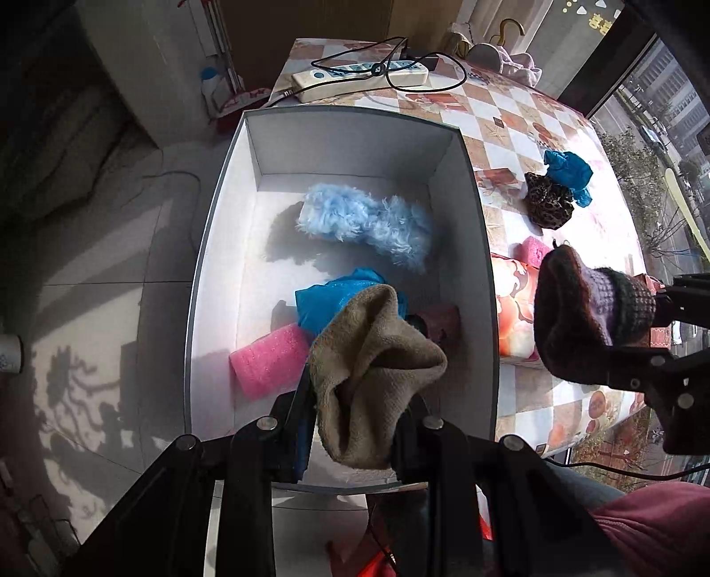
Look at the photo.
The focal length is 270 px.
Am I right that the tan sock at pixel (373, 377) is closer to the camera than the pink sponge at pixel (268, 364), or not? Reply YES or NO. Answer: YES.
So how far away from us is pixel (452, 240) in this picture (inches)? Answer: 9.3
Is the power strip at pixel (360, 80) farther from the camera than the box at pixel (355, 138), or is it the other way around? Answer: power strip
Tell which is farther away: pixel (559, 209) or the crumpled cloth at pixel (328, 302). Answer: pixel (559, 209)
How far apart, point to point, are the pink sponge at pixel (268, 364) and the box at pixel (355, 138) (inches)? Answer: 8.9
Is it pixel (139, 241) or pixel (302, 360) that's farther from the camera? Answer: pixel (139, 241)
